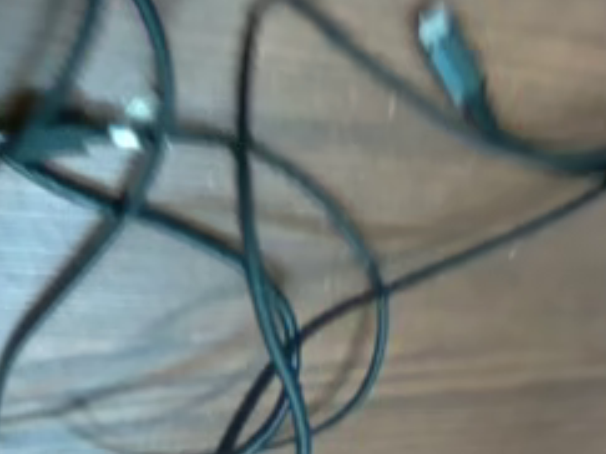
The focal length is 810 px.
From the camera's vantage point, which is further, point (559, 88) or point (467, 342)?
point (467, 342)

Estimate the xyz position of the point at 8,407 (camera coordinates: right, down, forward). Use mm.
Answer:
(-107, 66, 280)

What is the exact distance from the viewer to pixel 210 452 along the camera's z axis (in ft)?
1.06

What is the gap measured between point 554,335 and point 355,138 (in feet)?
0.43

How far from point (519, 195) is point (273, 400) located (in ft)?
0.38

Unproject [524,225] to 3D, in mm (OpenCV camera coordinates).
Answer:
(71, 0, 290)

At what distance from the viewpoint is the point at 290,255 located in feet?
0.89

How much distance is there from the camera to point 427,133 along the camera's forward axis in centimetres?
25.6

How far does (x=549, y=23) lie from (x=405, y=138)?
48 mm

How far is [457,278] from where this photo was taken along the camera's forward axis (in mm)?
297

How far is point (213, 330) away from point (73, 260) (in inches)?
2.32

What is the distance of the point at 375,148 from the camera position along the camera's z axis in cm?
25.4

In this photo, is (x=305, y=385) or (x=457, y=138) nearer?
(x=457, y=138)

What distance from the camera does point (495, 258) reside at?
296 mm

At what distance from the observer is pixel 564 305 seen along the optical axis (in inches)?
12.62

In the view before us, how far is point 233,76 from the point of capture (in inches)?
8.88

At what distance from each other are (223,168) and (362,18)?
57 mm

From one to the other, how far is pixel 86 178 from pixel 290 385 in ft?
0.36

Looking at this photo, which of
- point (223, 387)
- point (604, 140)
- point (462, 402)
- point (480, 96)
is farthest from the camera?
point (462, 402)

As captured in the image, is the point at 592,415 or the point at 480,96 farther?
the point at 592,415

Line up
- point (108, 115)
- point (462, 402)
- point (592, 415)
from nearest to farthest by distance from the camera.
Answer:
point (108, 115)
point (462, 402)
point (592, 415)

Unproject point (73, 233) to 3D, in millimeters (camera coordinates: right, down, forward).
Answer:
(-70, 2, 242)

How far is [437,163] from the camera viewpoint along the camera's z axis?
0.865 ft
